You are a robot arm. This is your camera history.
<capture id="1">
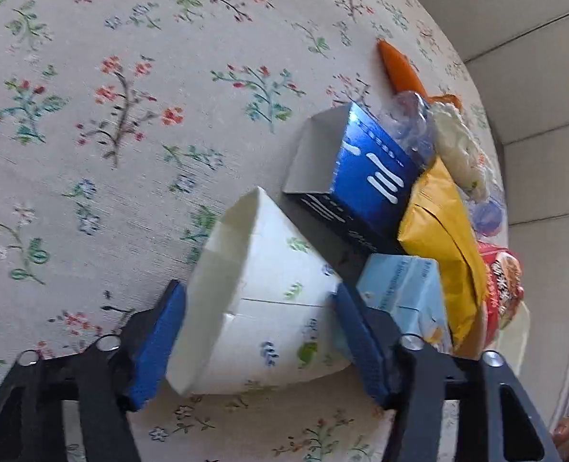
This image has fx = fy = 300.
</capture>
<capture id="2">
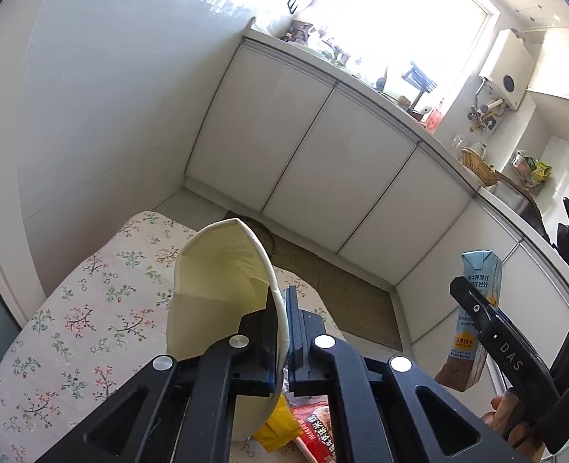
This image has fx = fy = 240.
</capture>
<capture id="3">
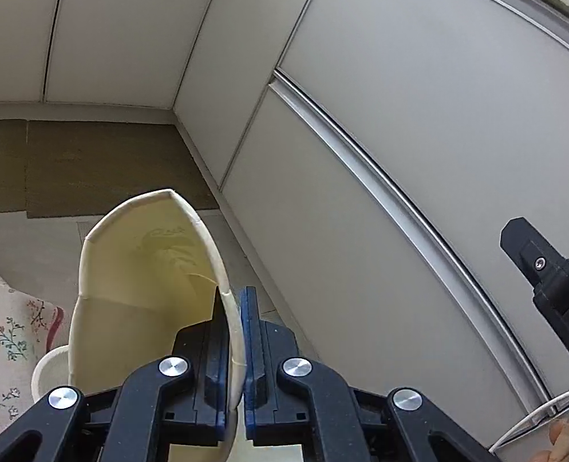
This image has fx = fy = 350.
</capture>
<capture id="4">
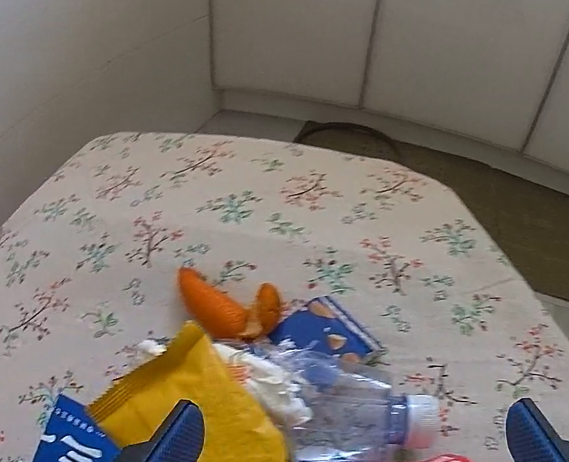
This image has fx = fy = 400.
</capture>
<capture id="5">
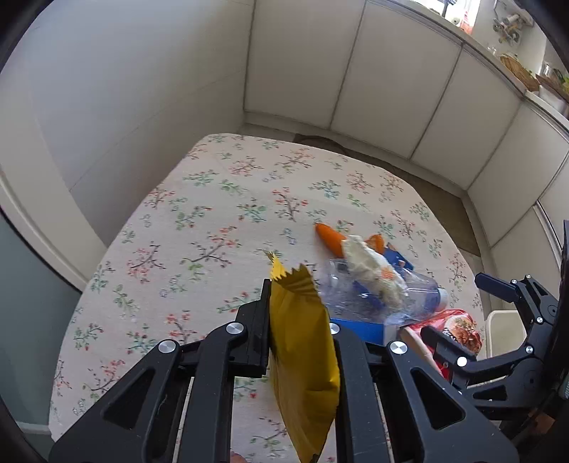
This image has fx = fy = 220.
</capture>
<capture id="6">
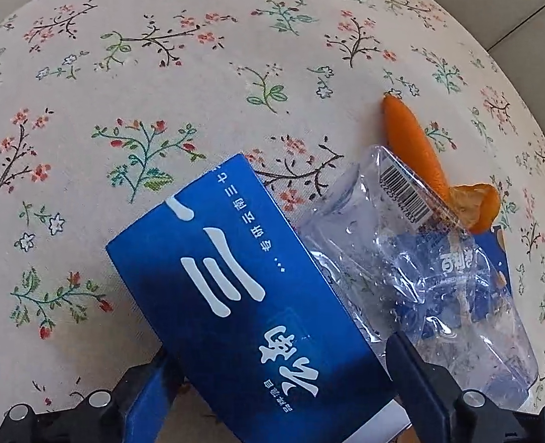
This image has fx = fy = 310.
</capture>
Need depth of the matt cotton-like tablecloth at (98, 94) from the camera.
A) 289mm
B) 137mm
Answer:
B) 137mm
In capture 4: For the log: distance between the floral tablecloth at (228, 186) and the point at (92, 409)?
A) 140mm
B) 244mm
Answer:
B) 244mm
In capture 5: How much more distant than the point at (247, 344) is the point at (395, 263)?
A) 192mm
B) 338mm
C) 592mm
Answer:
A) 192mm
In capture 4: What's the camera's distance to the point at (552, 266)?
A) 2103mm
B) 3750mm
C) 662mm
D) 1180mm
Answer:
C) 662mm
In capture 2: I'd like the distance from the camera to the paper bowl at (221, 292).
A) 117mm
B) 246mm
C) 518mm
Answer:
A) 117mm
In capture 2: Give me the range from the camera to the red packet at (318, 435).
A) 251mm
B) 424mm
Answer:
A) 251mm
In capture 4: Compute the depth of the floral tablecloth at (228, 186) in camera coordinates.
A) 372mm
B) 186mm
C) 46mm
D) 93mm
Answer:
A) 372mm
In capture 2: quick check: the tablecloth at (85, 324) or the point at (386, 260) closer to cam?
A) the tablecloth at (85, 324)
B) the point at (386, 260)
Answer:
A) the tablecloth at (85, 324)
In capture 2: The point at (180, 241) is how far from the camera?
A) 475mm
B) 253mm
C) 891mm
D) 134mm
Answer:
A) 475mm
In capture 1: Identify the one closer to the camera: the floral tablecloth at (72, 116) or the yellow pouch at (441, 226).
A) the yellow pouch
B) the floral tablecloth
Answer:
B) the floral tablecloth
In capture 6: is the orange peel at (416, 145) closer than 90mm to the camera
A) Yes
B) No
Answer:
B) No
